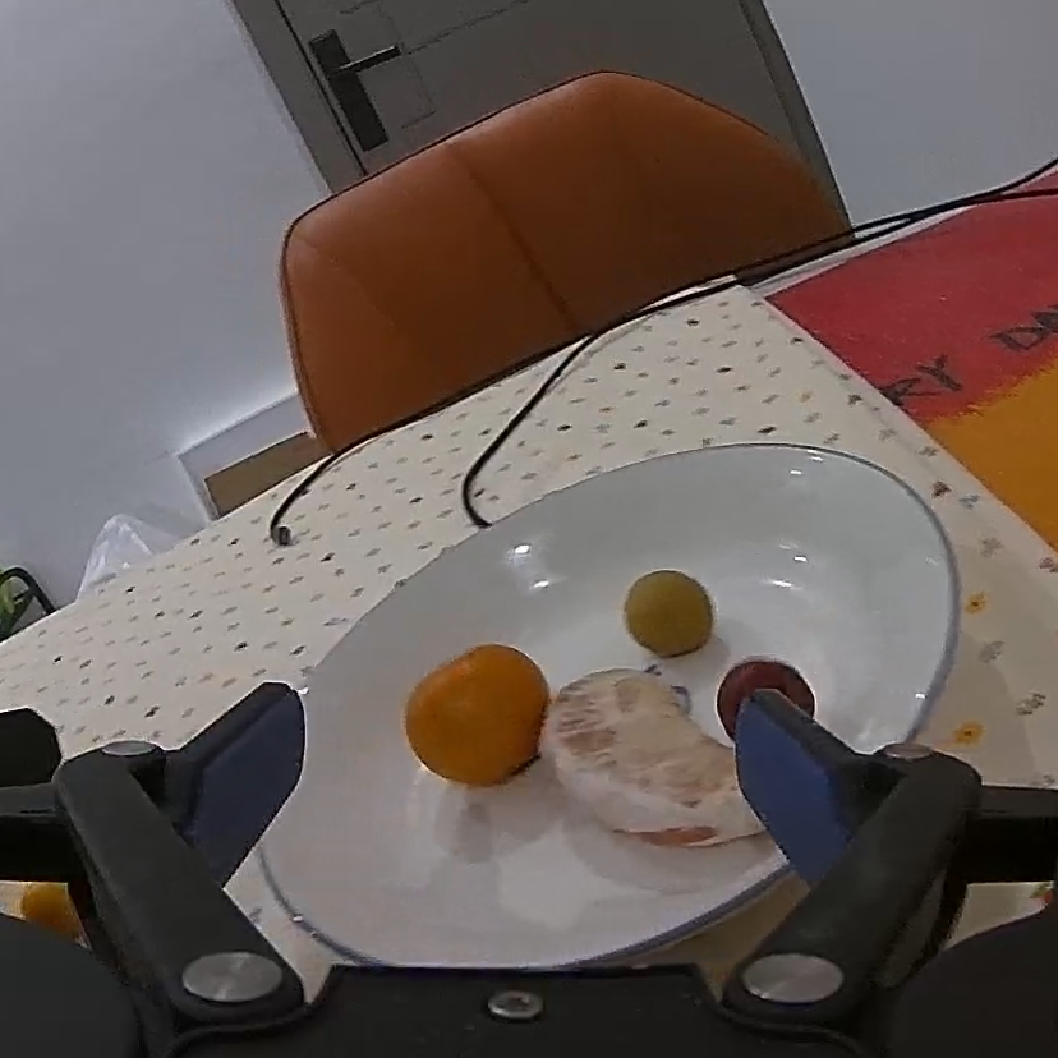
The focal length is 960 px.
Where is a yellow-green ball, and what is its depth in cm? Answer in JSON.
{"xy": [668, 613], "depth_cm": 28.4}
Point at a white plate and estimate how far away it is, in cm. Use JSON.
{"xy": [824, 561], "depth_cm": 27.6}
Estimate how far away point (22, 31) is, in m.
1.523
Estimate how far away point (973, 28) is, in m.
1.004
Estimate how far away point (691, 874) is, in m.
0.215
